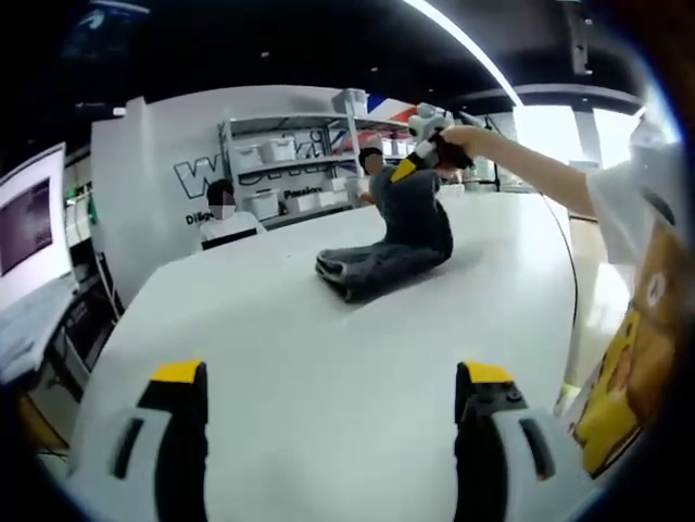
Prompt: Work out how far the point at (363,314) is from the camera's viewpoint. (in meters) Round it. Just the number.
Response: 0.29

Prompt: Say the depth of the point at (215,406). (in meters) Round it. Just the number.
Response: 0.16

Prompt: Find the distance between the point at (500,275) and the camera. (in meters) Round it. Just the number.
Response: 0.31

